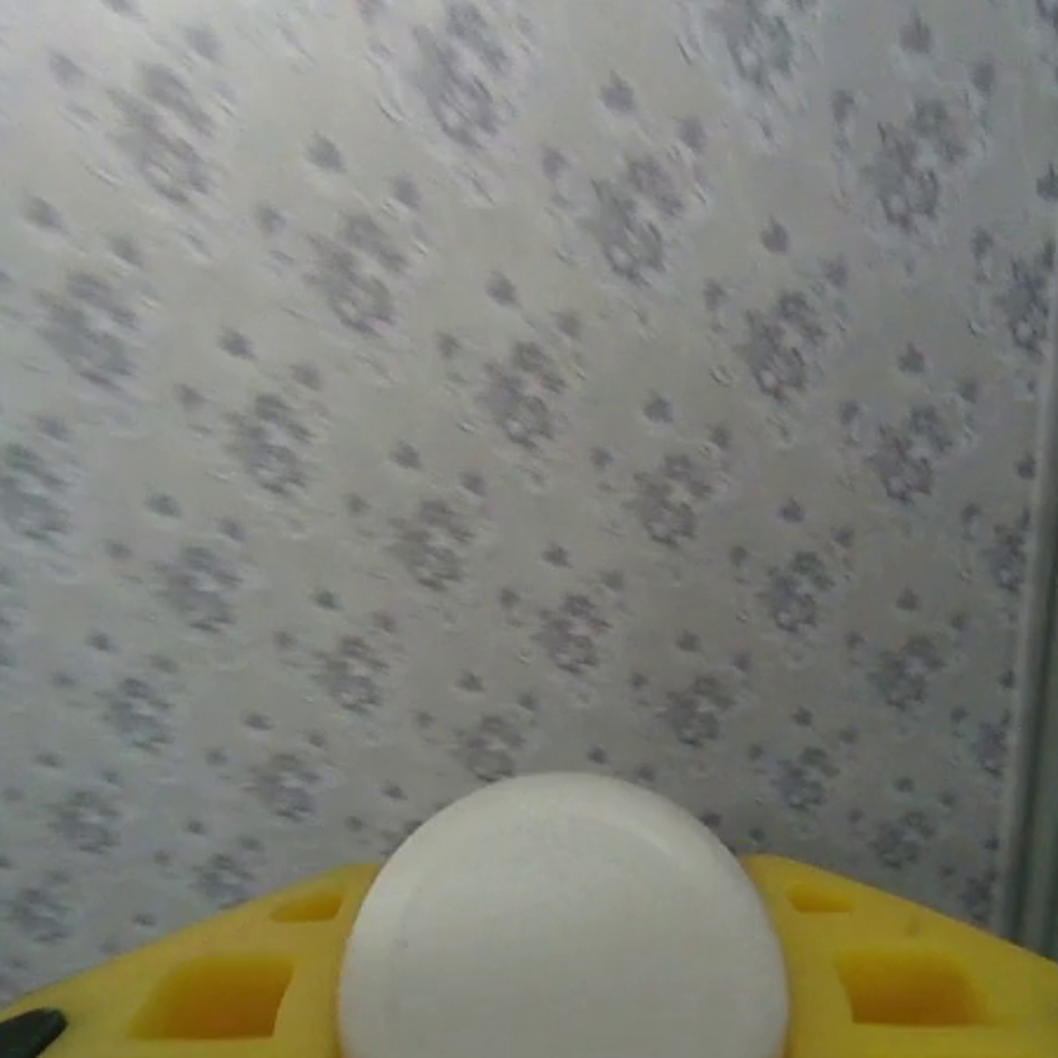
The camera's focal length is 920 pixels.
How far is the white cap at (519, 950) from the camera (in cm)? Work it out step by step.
Actual span ~ 3.0 cm
Edges: (348, 950), (777, 950)
Span in the image = 777 - 348 = 429 px
Distance = focal length * actual span / span in the image = 920 * 3.0 / 429 = 6.4 cm
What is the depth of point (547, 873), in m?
0.066
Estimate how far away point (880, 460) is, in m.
0.435
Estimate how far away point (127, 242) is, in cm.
36.6
